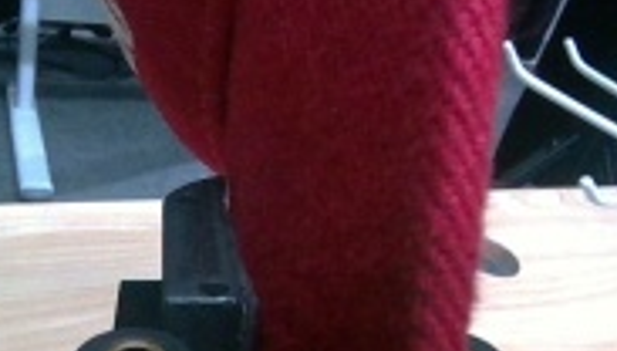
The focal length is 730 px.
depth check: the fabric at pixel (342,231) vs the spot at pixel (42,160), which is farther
spot at pixel (42,160)
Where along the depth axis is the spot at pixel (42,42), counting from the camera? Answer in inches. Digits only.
79.6
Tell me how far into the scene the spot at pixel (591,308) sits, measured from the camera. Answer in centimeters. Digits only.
56.3
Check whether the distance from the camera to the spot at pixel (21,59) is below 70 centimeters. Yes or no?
no
